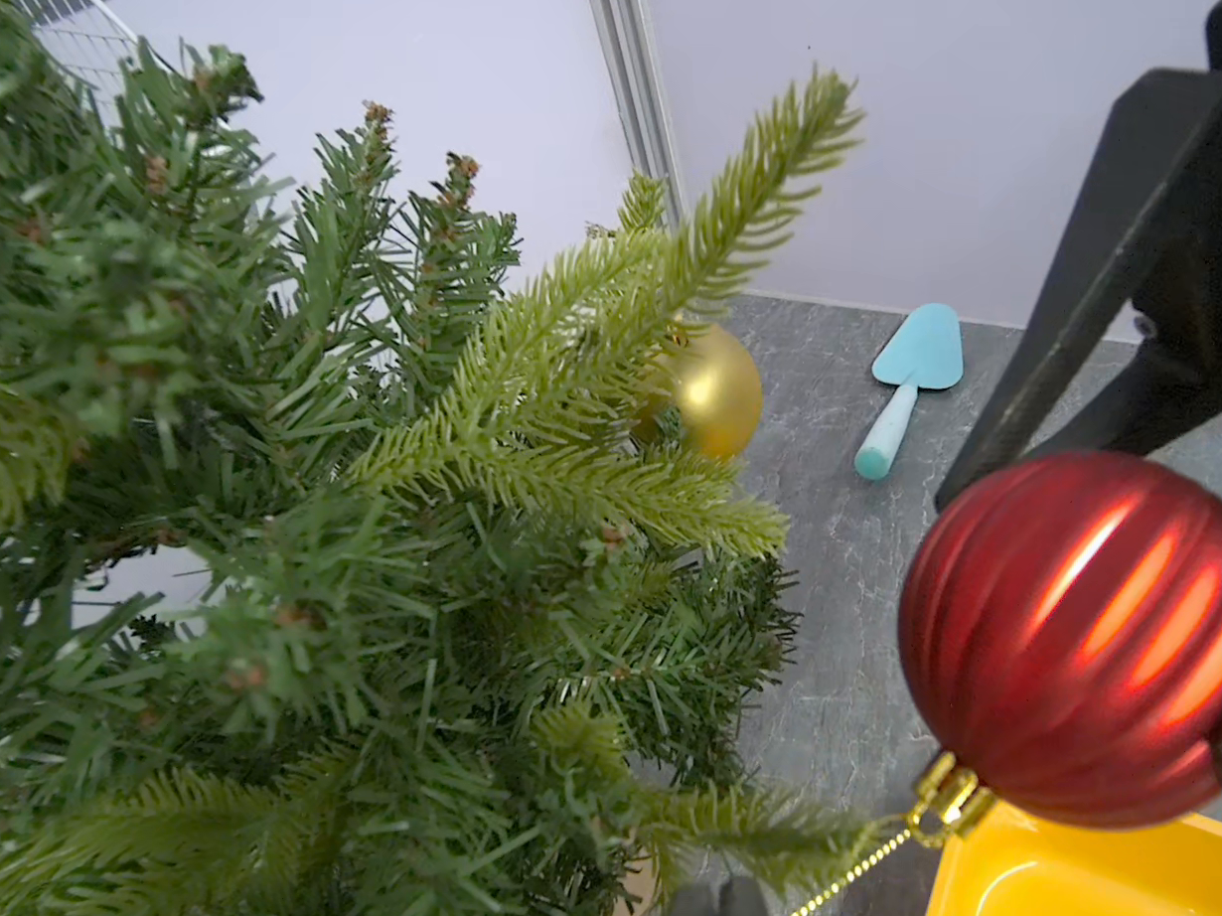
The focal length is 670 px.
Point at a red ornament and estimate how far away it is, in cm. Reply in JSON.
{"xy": [1093, 610], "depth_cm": 8.5}
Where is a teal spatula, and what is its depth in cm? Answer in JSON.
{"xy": [921, 362], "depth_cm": 56.5}
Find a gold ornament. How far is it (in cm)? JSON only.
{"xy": [715, 390], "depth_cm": 25.9}
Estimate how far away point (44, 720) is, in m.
0.122
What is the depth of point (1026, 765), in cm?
9.1
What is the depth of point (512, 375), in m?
0.164
